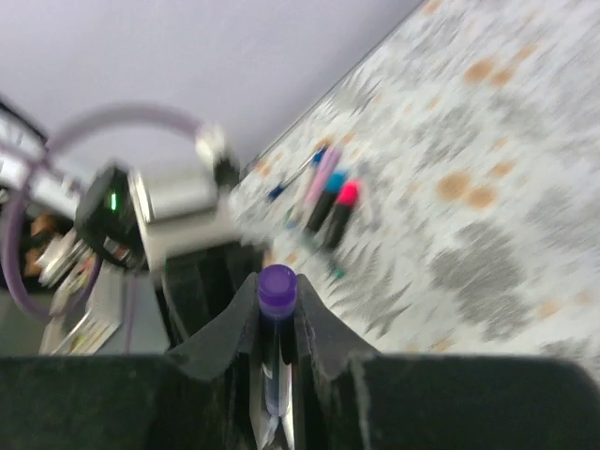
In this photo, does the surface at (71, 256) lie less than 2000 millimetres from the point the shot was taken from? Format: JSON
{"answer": true}
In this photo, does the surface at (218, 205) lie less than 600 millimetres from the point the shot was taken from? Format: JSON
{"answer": true}
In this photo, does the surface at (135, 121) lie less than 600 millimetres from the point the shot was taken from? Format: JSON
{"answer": false}
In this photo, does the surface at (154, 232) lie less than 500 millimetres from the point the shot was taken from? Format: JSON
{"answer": true}
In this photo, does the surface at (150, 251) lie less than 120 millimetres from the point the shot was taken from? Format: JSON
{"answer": false}
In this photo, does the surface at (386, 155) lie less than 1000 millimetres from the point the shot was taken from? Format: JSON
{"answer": true}
